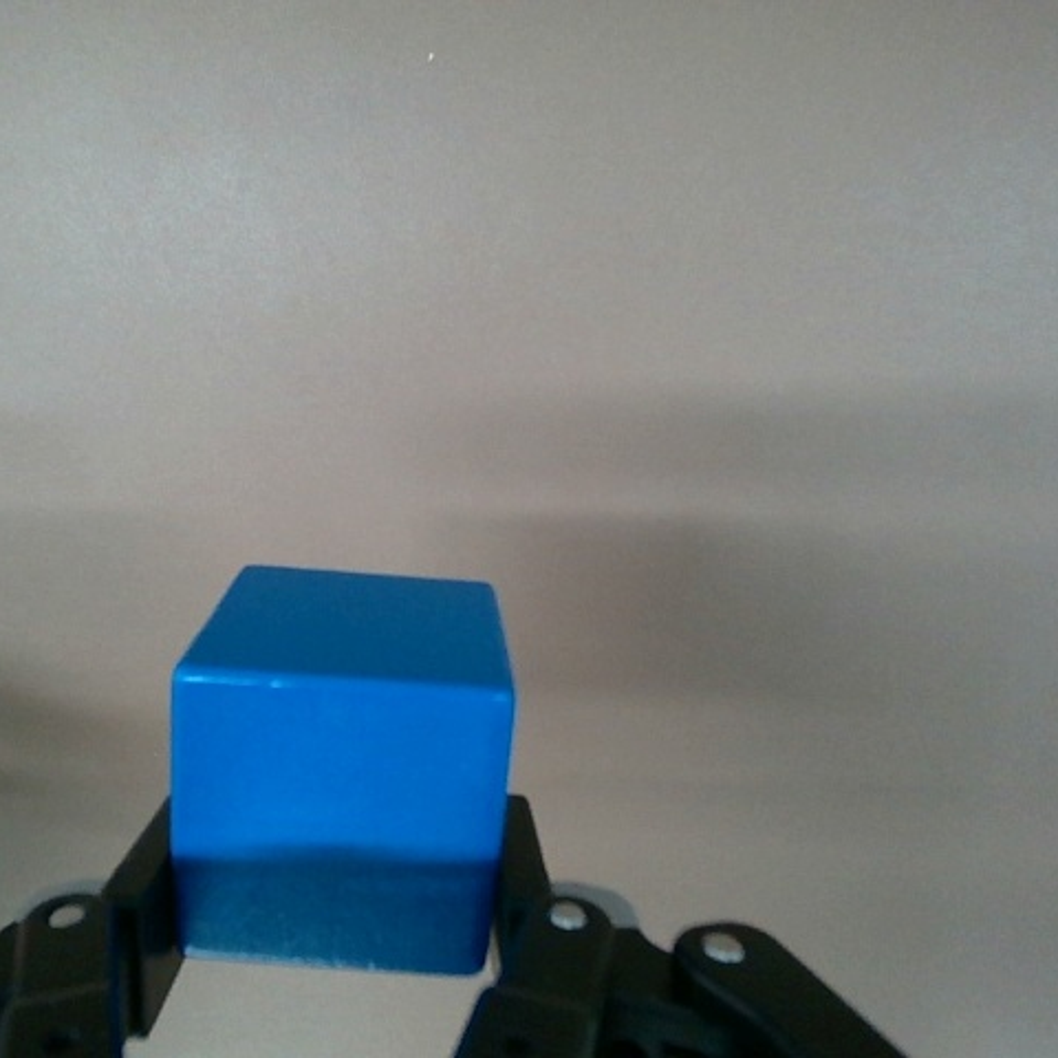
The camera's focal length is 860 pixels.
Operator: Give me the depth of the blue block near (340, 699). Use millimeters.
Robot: Roughly 129 millimeters.
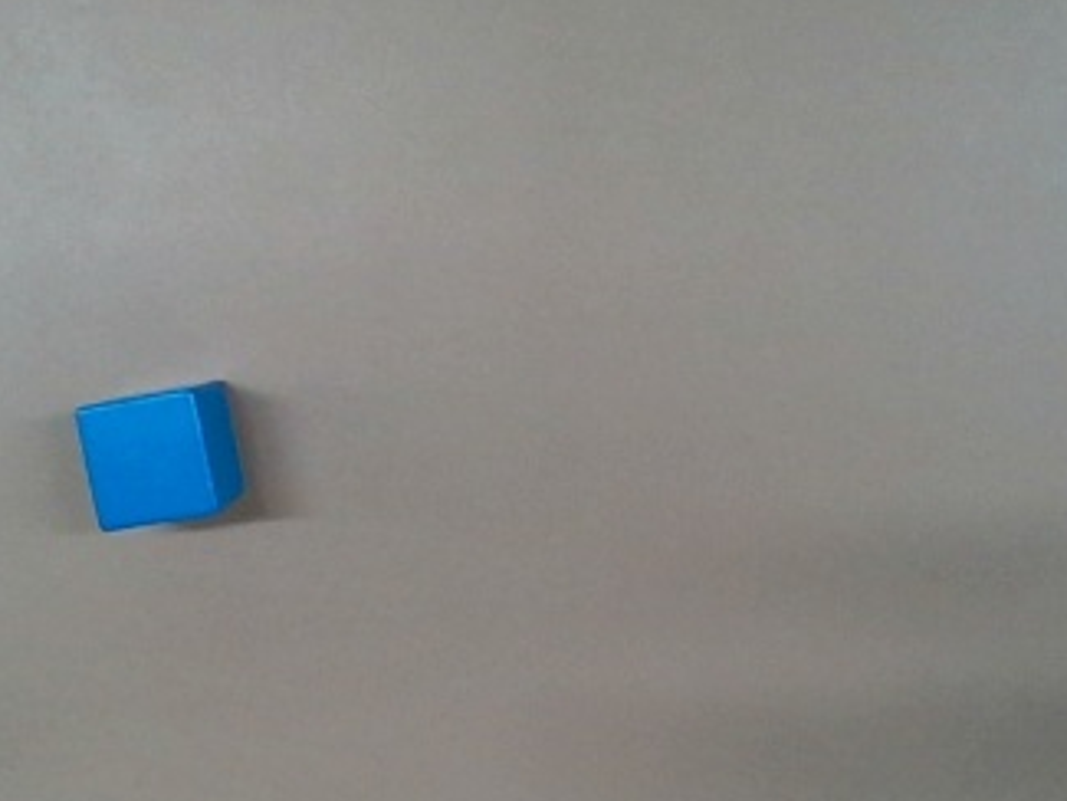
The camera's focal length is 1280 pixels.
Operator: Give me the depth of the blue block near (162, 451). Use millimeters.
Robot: Roughly 494 millimeters.
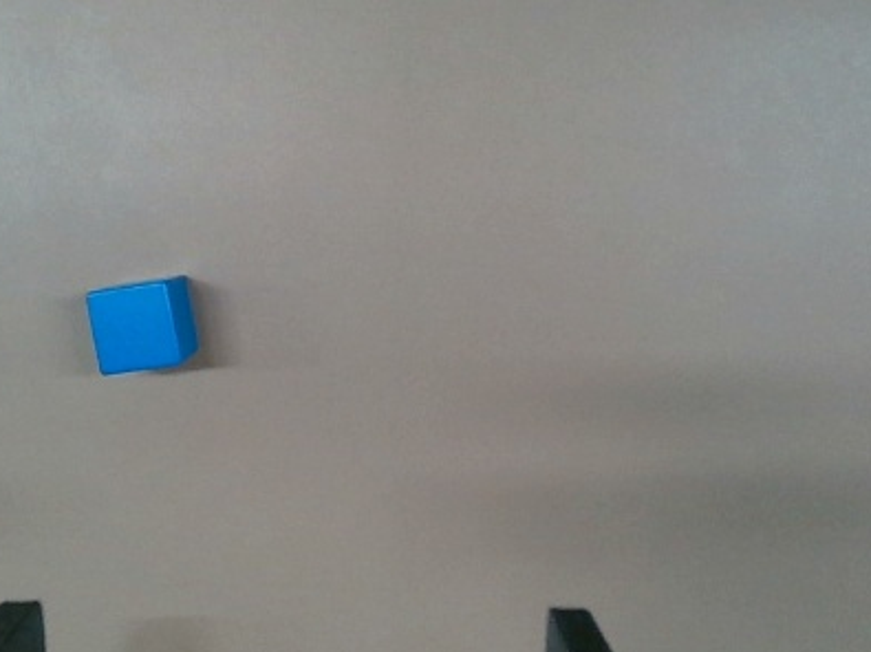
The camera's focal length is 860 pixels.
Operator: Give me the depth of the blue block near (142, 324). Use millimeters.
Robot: Roughly 498 millimeters.
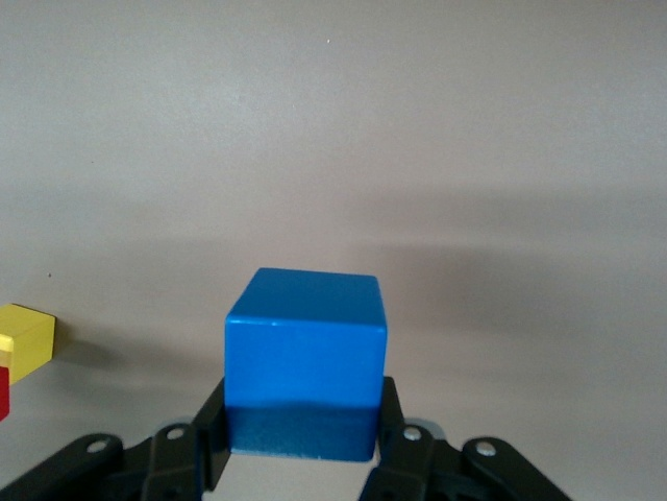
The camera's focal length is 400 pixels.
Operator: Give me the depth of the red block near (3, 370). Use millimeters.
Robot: Roughly 344 millimeters.
